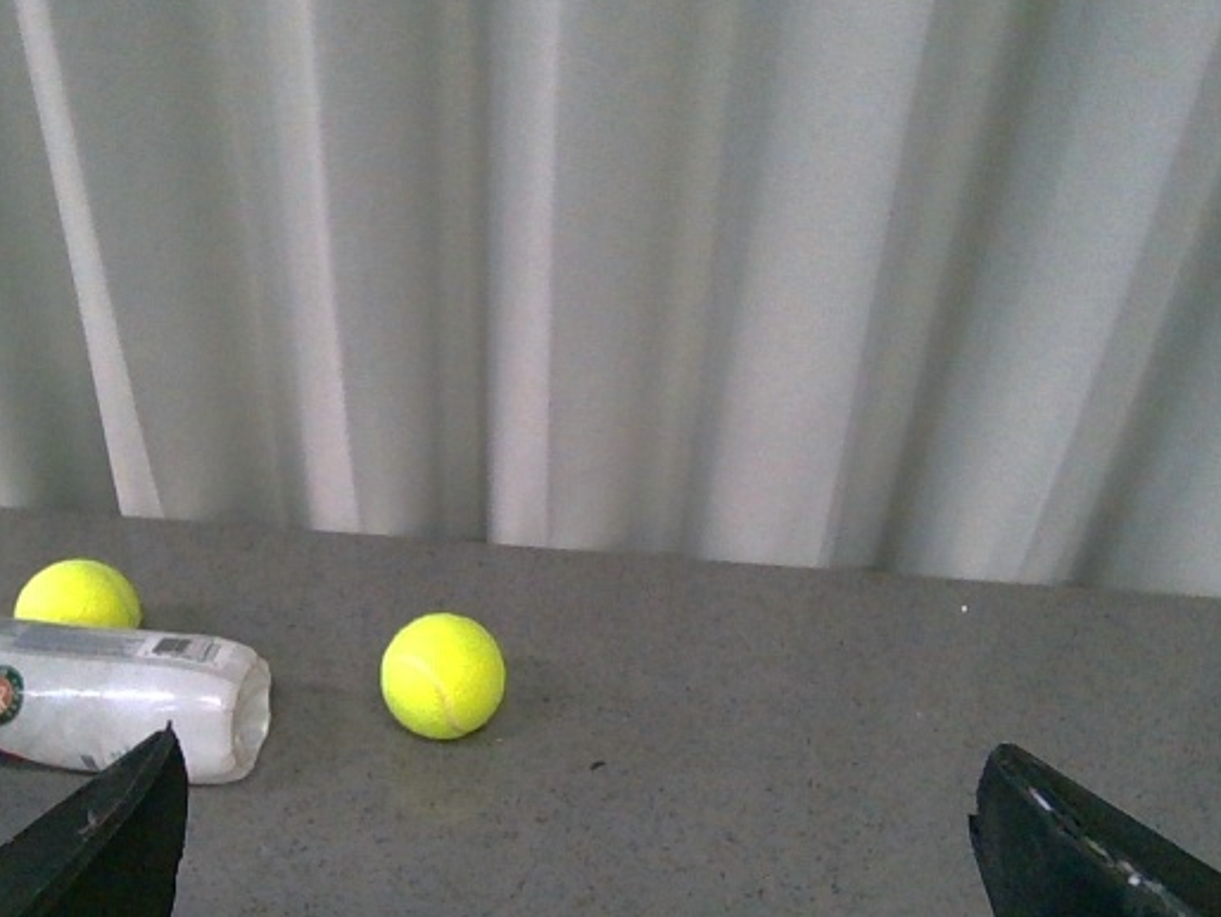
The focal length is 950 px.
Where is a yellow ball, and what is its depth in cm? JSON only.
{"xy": [443, 666], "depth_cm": 50.2}
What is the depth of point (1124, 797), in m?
0.498
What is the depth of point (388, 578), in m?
0.686
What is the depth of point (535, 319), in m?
0.627
